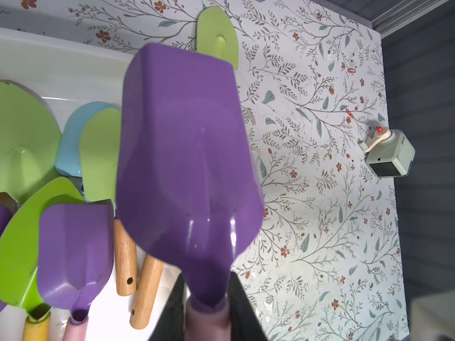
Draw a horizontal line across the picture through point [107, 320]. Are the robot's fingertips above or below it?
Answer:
above
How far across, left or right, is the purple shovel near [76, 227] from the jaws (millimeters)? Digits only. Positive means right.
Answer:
-117
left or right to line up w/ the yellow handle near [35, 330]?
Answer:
left
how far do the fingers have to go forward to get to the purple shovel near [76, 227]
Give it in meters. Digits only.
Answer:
0.073
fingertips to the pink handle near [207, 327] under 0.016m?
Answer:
no
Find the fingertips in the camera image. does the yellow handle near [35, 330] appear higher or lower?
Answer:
lower
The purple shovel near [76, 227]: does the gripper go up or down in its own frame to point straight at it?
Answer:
down
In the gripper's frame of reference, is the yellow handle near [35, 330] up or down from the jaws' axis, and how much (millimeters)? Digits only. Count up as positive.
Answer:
-92
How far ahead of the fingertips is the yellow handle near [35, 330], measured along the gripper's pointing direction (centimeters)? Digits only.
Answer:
2.5
